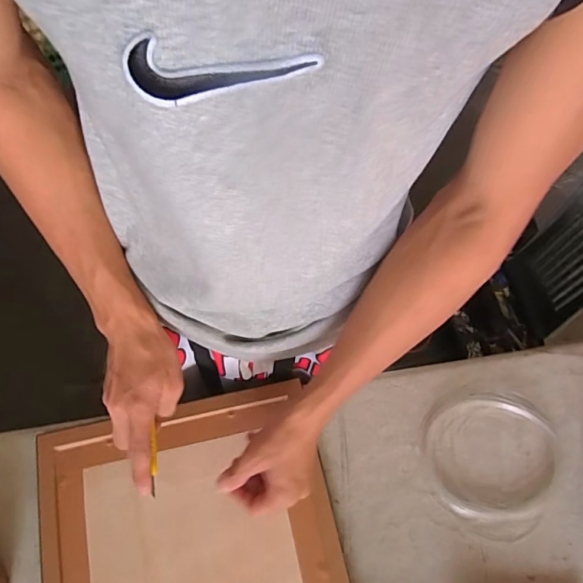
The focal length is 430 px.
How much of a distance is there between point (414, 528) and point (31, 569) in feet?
1.39

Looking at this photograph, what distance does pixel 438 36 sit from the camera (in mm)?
176

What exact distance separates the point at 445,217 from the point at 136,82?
0.23m

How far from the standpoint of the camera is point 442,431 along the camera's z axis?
50.0 cm

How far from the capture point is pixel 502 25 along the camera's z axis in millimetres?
176

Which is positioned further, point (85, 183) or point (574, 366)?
point (574, 366)

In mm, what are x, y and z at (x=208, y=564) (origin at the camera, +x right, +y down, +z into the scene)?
(-88, 289, 423)

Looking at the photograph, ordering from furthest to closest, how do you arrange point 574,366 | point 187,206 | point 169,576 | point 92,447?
point 574,366
point 92,447
point 169,576
point 187,206

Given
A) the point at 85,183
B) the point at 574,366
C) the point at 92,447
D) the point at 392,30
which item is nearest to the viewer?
the point at 392,30

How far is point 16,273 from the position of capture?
73.89 inches

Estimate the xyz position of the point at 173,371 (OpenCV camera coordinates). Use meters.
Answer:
(-0.112, 0.078, 0.399)

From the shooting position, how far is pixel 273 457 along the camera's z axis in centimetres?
37.7

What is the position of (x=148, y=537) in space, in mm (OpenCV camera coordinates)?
(-152, 264, 430)

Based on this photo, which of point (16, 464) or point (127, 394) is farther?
point (16, 464)

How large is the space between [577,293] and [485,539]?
631mm

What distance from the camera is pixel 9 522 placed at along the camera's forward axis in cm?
45.0

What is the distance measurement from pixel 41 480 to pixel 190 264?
1.076 feet

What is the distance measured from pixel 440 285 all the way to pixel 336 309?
10.1 centimetres

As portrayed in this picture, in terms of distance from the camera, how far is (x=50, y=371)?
1.77 meters

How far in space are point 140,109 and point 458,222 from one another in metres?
0.23

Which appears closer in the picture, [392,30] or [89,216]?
[392,30]

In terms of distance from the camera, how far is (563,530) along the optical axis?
0.45 meters

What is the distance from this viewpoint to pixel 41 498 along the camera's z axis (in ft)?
1.46
